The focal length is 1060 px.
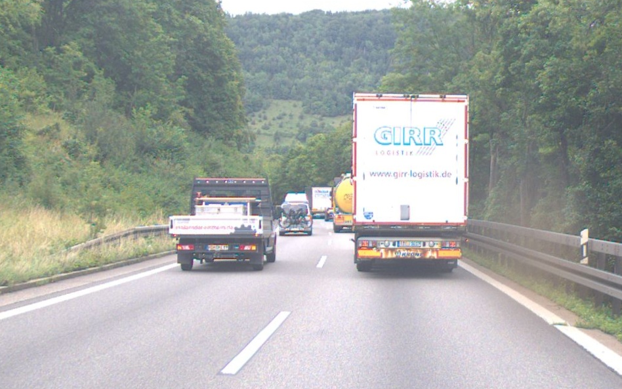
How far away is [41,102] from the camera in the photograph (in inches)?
2740

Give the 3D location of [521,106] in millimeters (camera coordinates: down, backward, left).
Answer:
(-3841, -47747, -9583)

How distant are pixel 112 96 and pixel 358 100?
57.1 metres

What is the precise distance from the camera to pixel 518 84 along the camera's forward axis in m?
46.8

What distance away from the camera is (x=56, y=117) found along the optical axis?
2845 inches

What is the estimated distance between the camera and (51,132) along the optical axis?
6397 centimetres

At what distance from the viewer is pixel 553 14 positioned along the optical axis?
37328 millimetres

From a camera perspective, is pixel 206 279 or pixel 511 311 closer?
pixel 511 311

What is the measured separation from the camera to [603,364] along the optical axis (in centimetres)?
1062

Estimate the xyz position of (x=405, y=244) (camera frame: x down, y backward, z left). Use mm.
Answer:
(1031, -22891, -2037)

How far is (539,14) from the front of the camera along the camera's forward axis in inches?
1437

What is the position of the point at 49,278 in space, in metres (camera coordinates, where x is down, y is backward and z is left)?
(1.59, -21.51, 5.14)

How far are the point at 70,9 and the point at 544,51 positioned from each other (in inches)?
1939

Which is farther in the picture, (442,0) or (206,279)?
(442,0)

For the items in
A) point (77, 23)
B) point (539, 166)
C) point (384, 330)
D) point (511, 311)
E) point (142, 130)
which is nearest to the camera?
point (384, 330)

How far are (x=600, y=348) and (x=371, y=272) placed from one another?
13.1 m

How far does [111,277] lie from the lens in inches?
905

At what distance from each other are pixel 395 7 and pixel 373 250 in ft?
165

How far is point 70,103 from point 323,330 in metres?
63.8

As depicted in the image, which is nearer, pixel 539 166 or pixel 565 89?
pixel 565 89

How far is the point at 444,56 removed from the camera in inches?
2707

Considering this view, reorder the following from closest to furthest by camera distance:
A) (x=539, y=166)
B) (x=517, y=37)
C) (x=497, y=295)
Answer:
(x=497, y=295) < (x=517, y=37) < (x=539, y=166)

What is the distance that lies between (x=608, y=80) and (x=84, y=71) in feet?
169
